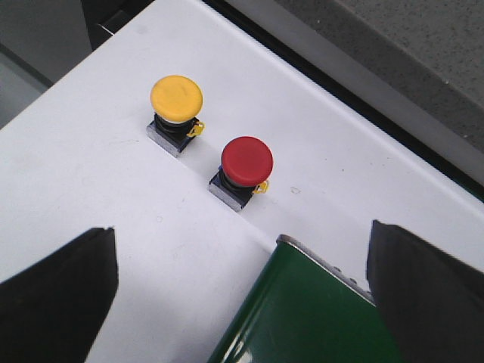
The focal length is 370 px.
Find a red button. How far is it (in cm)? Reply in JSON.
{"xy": [247, 162], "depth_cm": 26.9}
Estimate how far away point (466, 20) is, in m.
0.342
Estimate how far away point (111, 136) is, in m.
0.328
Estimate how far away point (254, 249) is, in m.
0.317
